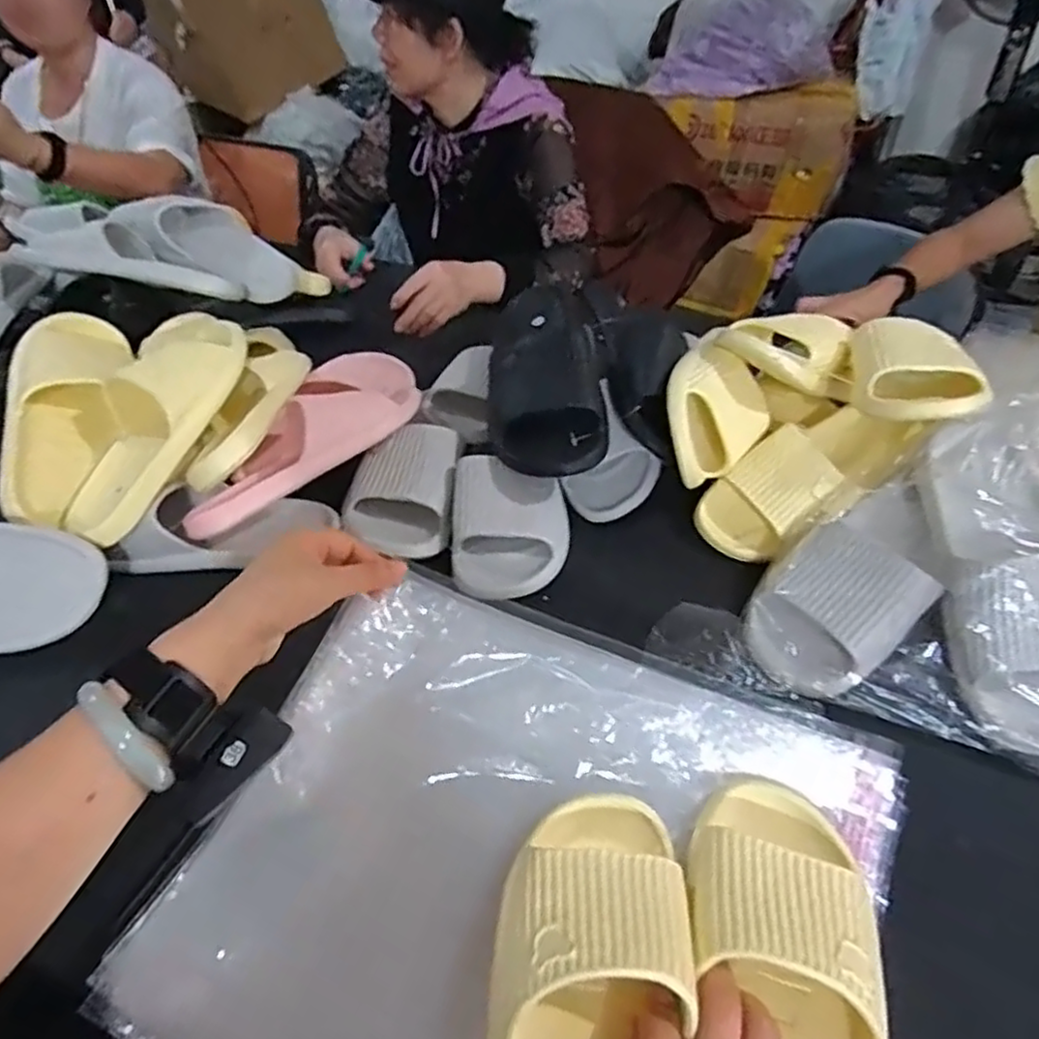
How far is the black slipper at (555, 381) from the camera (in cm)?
69.3
